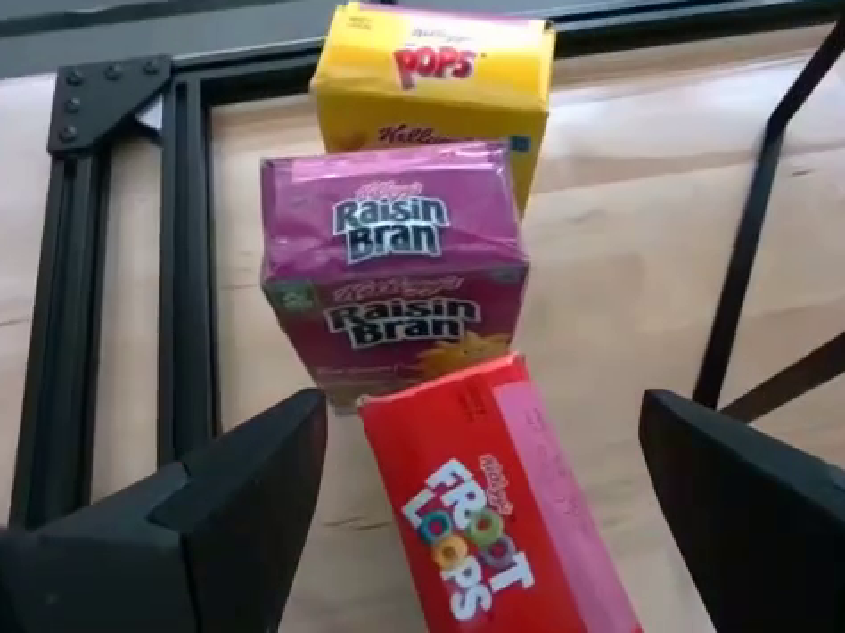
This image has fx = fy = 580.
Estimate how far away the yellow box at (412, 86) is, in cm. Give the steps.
Physical size ≈ 7.3 cm
Edges: (318, 65), (547, 118)
Apparent size = sqrt((547 - 318)^2 + (118 - 65)^2) = 235 px
Depth = focal length * physical size / apparent size = 580 * 7.3 / 235 = 18.0 cm
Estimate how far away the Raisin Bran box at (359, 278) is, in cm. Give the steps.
Physical size ≈ 7.1 cm
Edges: (262, 287), (529, 264)
Apparent size = sqrt((529 - 262)^2 + (287 - 264)^2) = 268 px
Depth = focal length * physical size / apparent size = 580 * 7.1 / 268 = 15.4 cm
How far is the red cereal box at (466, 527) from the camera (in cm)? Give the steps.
Physical size ≈ 3.9 cm
Edges: (404, 547), (579, 491)
Apparent size = sqrt((579 - 404)^2 + (547 - 491)^2) = 184 px
Depth = focal length * physical size / apparent size = 580 * 3.9 / 184 = 12.3 cm
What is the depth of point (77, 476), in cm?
23.0
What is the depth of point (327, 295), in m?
0.159
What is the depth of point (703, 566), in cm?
8.6
